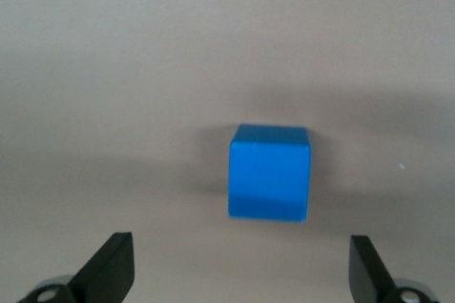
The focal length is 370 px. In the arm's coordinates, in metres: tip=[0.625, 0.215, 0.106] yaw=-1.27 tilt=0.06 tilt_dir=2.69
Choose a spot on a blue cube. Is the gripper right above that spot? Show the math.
Blue cube: pixel (269, 185)
Going straight down, the gripper lands at: (254, 192)
Offset right in the picture ≈ 0.009 m
Offset up in the picture ≈ 0.005 m
Picture right, in the arm's axes = (cos(yaw), sin(yaw)) = (cos(-1.27), sin(-1.27)) = (0.296, -0.955)
Picture up, in the arm's axes = (-sin(yaw), cos(yaw)) = (0.955, 0.296)
Move = offset right × picture right + offset up × picture up = 0.009 × (0.296, -0.955) + 0.005 × (0.955, 0.296) = (0.007, -0.007) m
New position = tip + move = (0.625, 0.215) + (0.007, -0.007) = (0.632, 0.208) m
Length of the move = √(0.007² + (-0.007)²) = 0.010 m
Lined up (within 0.02 m)? 0.010 < 0.02, so yes
